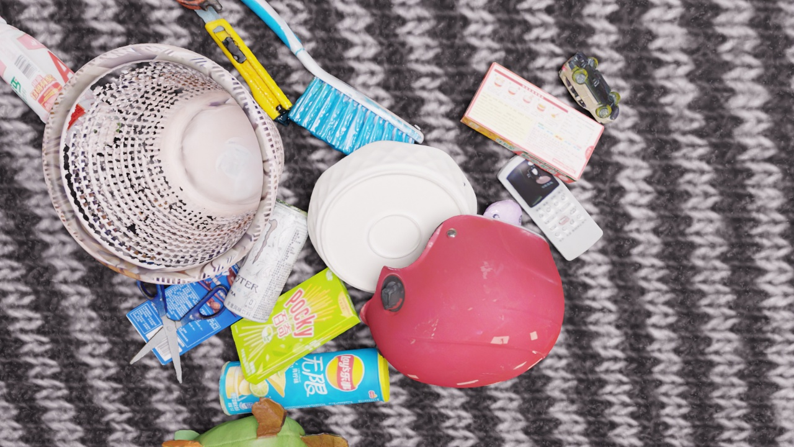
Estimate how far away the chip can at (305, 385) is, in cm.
74.0
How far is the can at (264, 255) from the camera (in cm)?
70.2
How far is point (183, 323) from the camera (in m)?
0.72
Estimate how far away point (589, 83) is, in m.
0.66
